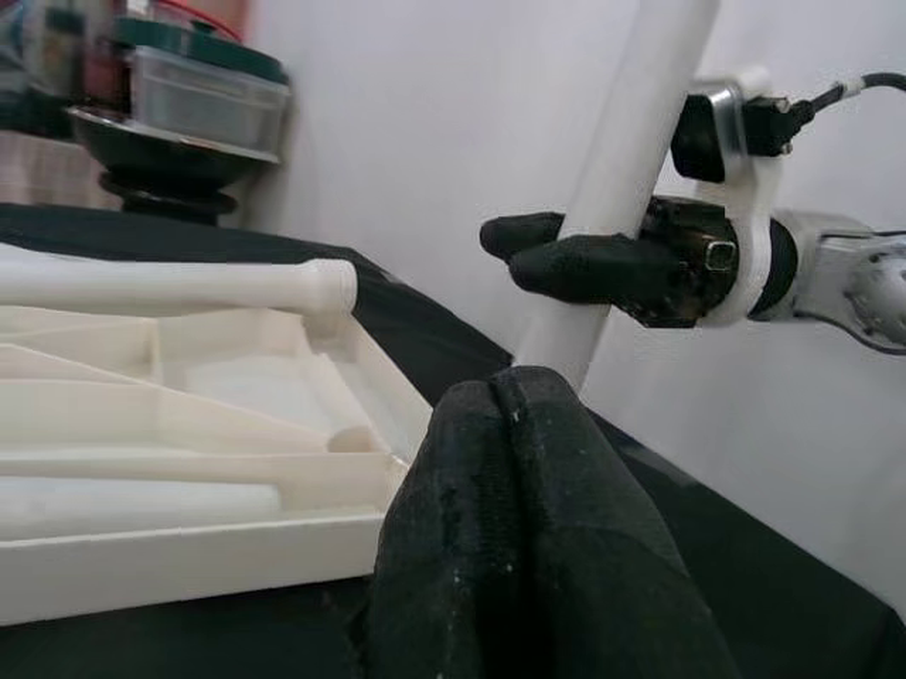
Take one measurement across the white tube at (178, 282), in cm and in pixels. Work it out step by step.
Real size ≈ 3.4 cm
Endpoints: (178, 263), (178, 307)
Apparent size = 307 − 263 = 44 px
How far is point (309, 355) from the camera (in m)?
0.466
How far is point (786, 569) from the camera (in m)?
0.417
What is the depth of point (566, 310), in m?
0.259
